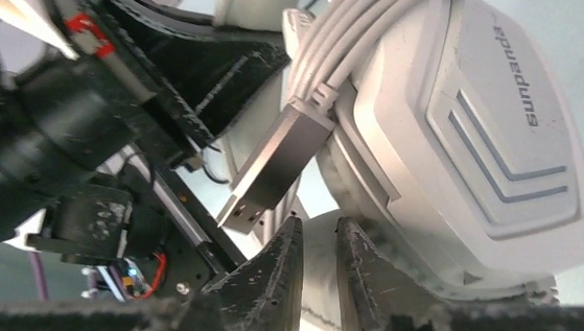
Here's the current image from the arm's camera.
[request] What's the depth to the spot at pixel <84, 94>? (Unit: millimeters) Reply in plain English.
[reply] The spot at pixel <84, 94> is at a depth of 212 mm.
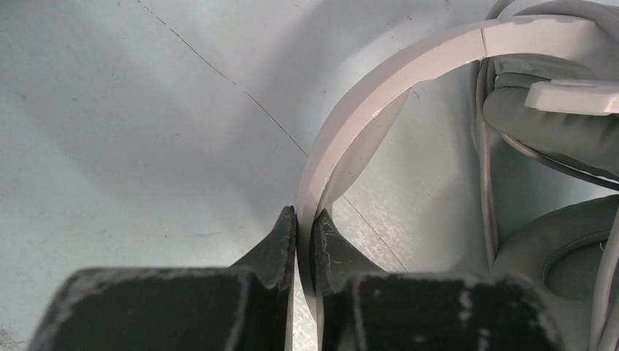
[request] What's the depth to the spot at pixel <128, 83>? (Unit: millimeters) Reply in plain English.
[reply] The spot at pixel <128, 83> is at a depth of 145 mm.
